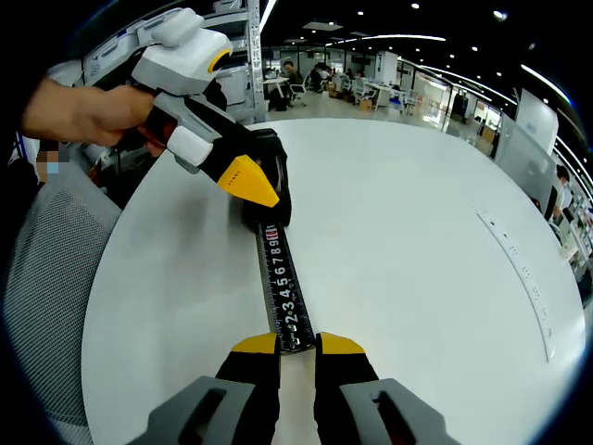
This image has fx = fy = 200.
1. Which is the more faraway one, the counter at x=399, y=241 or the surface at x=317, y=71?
the surface at x=317, y=71
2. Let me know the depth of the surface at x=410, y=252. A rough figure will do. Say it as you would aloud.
eighteen centimetres
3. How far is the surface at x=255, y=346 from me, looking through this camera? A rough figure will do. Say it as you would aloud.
nine centimetres
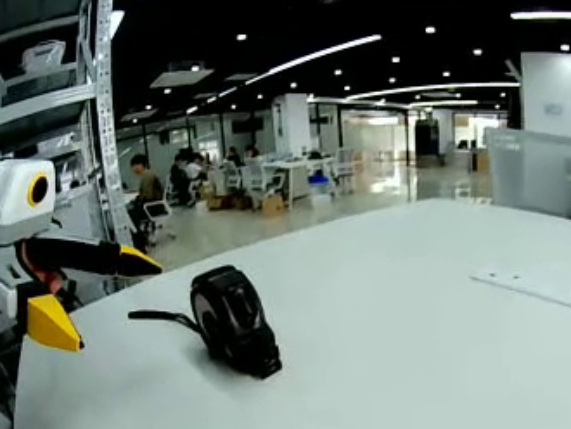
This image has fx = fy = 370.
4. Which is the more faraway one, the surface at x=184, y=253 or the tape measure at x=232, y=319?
the surface at x=184, y=253
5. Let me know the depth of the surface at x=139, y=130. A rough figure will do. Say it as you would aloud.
six hundred eleven centimetres
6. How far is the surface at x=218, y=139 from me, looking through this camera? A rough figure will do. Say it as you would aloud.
six hundred twenty centimetres
